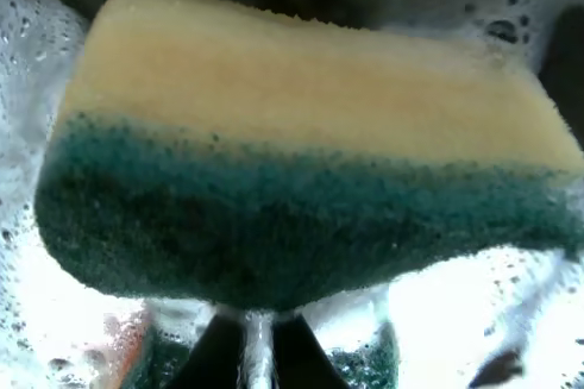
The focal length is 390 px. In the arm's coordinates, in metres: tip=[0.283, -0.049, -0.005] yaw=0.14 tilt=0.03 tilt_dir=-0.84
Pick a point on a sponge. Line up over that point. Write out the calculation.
Sponge: at (292, 157)
Spot straight below the gripper: (254, 308)
Gap right in the image ≈ 0.005 m
Gap up in the image ≈ 0.050 m
Image right, in the arm's axes = (cos(yaw), sin(yaw)) = (cos(0.14), sin(0.14)) = (0.990, 0.140)
Image up, in the arm's axes = (-sin(yaw), cos(yaw)) = (-0.140, 0.990)
Move = gap right * image right + gap up * image up = 0.005 * (0.990, 0.140) + 0.050 * (-0.140, 0.990) = (-0.002, 0.050) m
Goal = tip + move = (0.283, -0.049) + (-0.002, 0.050) = (0.281, 0.001) m
Length of the move = sqrt((-0.002)^2 + 0.050^2) = 0.050 m
Lined up before moving (within 0.02 m)? 0.050 >= 0.02, so no
